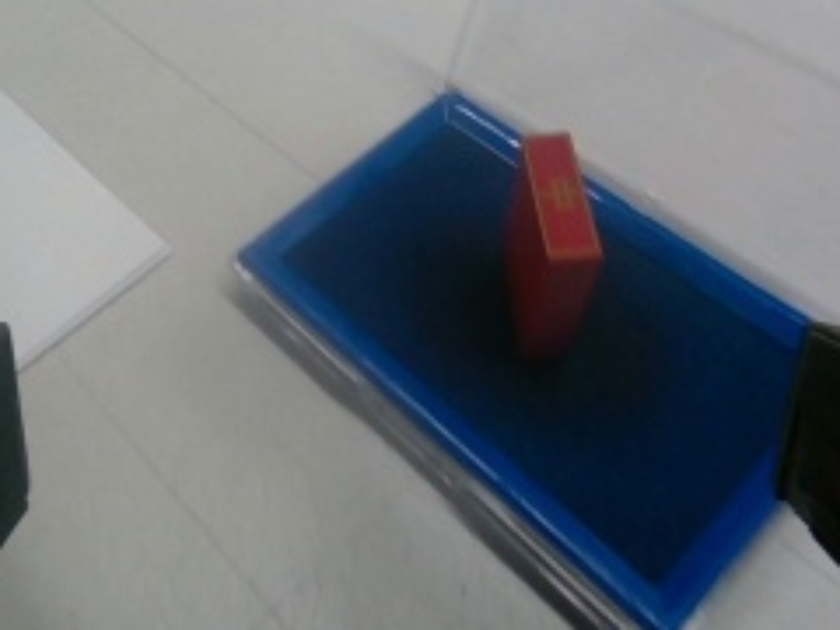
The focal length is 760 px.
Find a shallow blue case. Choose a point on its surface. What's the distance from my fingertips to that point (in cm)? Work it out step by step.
Where the fingertips would meet: pixel (387, 347), depth ≈ 11.2 cm
Shallow blue case: pixel (600, 453), depth ≈ 16.6 cm
Forward = object depth - fingertip depth = 16.6 - 11.2 = 5.4 cm
Right of the fingertips ≈ 5.1 cm
Down from the fingertips ≈ 2.6 cm
Distance = √(forward² + right² + down²) = √(5.4² + 5.1² + 2.6²) = 7.9 cm
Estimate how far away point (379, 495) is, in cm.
18.1
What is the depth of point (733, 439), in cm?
16.5
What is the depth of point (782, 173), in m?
0.218
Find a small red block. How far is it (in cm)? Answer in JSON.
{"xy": [554, 250], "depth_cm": 14.3}
